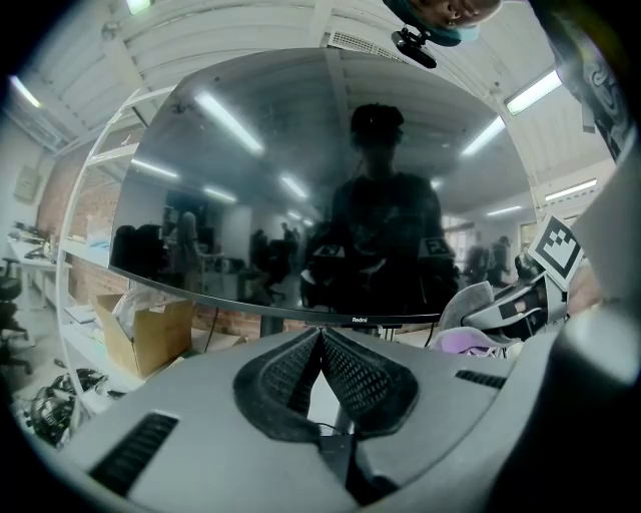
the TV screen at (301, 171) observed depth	0.223 m.
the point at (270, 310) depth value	0.208 m.
